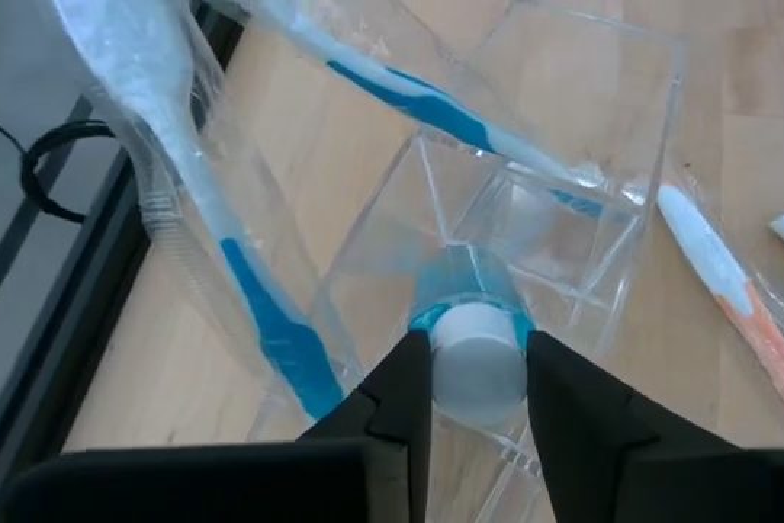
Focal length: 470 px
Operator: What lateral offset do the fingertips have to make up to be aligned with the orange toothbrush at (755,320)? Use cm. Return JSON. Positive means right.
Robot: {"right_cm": 10.8}
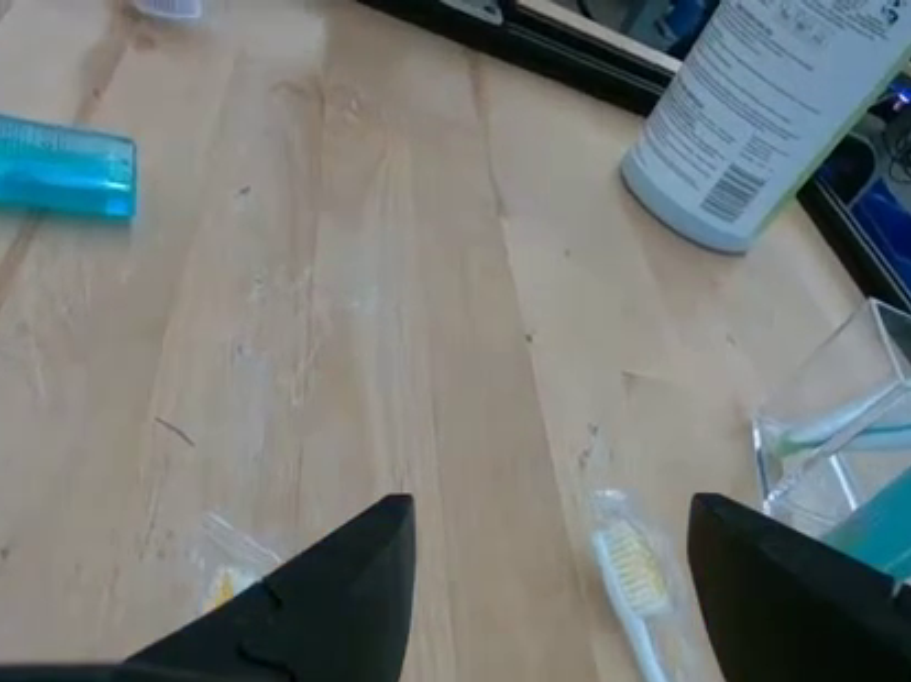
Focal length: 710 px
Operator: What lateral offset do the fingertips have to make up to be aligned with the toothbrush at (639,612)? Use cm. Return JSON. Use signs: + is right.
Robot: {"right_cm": 4.1}
